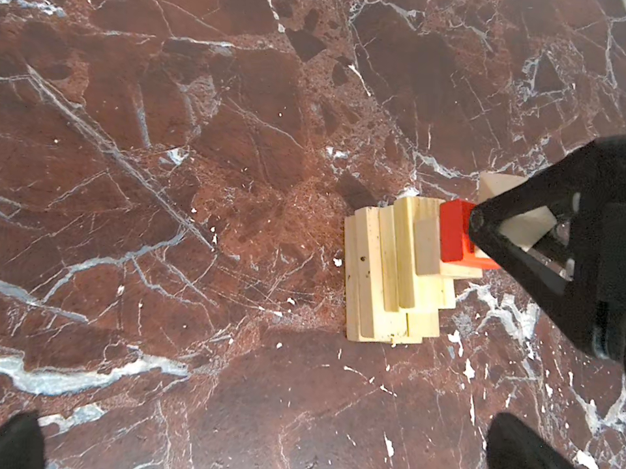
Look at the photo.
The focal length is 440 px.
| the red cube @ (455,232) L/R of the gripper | Right. |
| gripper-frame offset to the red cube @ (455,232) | Right: 96 mm, down: 29 mm and forward: 128 mm. |
